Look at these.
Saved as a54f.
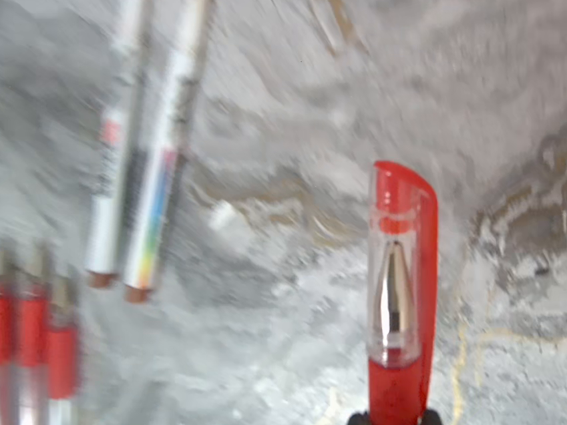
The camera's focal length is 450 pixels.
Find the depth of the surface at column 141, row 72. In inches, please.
8.6 in
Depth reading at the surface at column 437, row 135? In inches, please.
6.3 in
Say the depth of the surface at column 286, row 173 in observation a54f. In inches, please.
7.5 in
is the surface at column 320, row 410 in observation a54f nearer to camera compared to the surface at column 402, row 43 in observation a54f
No
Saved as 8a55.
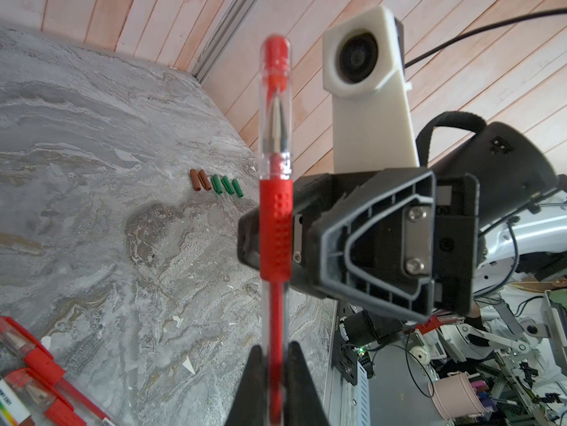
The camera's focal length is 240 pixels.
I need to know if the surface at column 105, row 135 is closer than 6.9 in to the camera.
No
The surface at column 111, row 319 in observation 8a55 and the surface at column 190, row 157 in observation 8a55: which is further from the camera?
The surface at column 190, row 157 in observation 8a55
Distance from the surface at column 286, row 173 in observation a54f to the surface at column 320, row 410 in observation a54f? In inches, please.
3.6 in
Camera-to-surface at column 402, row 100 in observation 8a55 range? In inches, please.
4.7 in
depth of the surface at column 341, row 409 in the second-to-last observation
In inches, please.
7.4 in
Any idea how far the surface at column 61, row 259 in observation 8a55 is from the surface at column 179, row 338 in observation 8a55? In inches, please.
5.6 in
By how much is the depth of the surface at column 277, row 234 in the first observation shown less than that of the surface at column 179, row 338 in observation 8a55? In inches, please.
2.9 in
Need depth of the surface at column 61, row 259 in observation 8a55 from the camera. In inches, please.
8.8 in
